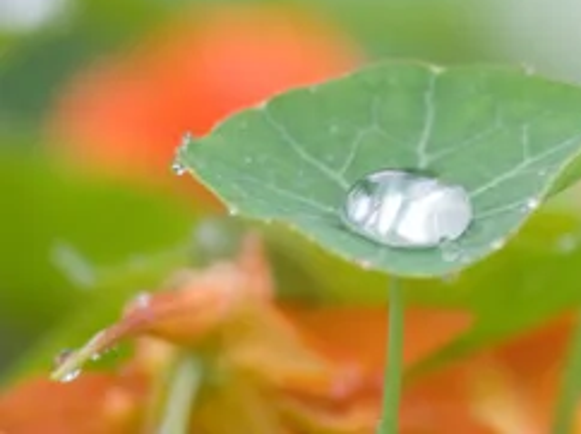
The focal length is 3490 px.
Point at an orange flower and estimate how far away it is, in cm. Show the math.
Location: (190, 82)
Endpoints: (54, 137), (334, 29)
Size in the image = √((334 - 54)² + (137 - 29)²) = 300 px
True size ≈ 3.9 cm
Distance from the camera = focal length × true size / size in the image = 3490 × 3.9 / 300 = 45.4 cm
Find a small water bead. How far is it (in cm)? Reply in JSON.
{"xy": [406, 209], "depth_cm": 27.0}
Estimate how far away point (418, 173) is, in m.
0.276
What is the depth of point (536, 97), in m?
0.281
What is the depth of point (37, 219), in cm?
39.8
